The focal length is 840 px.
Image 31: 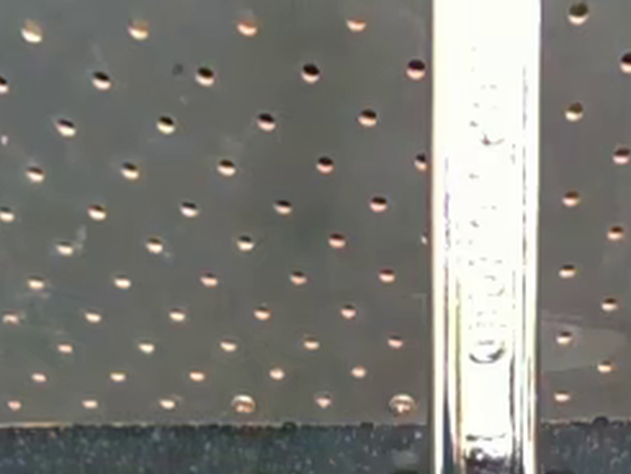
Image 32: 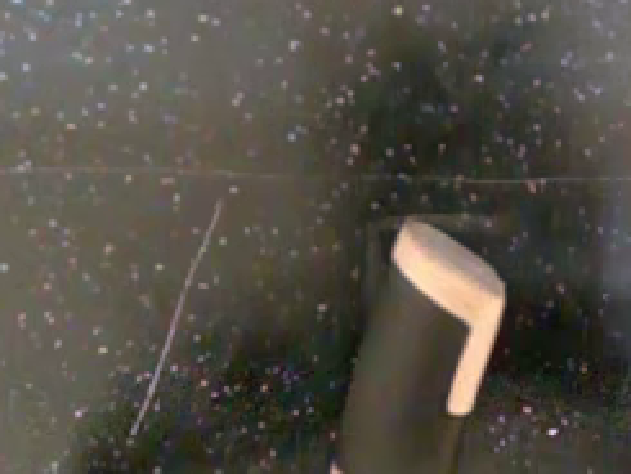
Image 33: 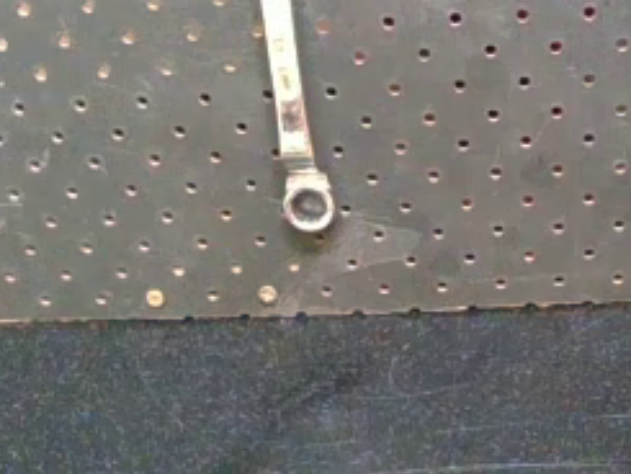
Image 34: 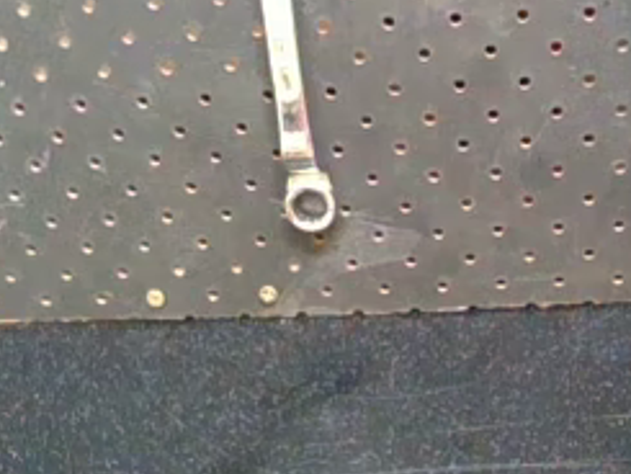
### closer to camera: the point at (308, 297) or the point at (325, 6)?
The point at (325, 6).

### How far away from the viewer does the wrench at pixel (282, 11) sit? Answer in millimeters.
316 mm.

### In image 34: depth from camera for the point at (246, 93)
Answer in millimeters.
346 mm.

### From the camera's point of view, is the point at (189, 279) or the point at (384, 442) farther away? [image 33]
The point at (189, 279).

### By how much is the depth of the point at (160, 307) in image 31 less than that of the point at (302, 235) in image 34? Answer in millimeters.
108 mm.

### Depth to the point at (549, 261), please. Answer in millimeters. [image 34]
354 mm.

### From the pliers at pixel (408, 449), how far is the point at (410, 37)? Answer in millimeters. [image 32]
43 mm.

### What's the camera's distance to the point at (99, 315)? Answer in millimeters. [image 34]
409 mm.

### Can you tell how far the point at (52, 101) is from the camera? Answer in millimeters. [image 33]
364 mm.

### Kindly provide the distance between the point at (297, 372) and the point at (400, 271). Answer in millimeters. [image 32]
22 mm.

